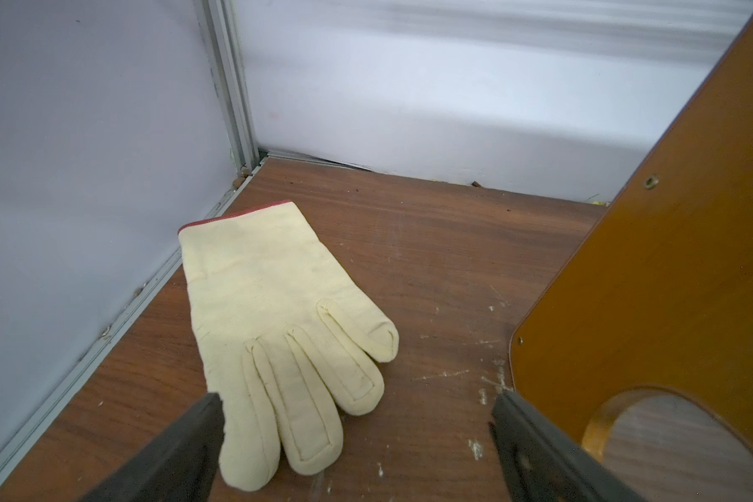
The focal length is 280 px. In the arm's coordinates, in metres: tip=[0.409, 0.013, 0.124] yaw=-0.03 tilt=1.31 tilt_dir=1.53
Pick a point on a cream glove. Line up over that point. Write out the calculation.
Cream glove: at (280, 313)
Going straight down, the gripper lands at: (347, 485)
Gap right in the image ≈ -0.057 m
Gap up in the image ≈ 0.103 m
Image right, in the arm's axes = (cos(yaw), sin(yaw)) = (cos(-0.03), sin(-0.03)) = (1.000, -0.030)
Image up, in the arm's axes = (-sin(yaw), cos(yaw)) = (0.030, 1.000)
Move = gap right × image right + gap up × image up = -0.057 × (1.000, -0.030) + 0.103 × (0.030, 1.000) = (-0.054, 0.105) m
New position = tip + move = (0.409, 0.013) + (-0.054, 0.105) = (0.355, 0.118) m
Distance to move = √((-0.054)² + 0.105²) = 0.118 m
Lined up to begin with (within 0.02 m)? 0.118 ≥ 0.02, so no
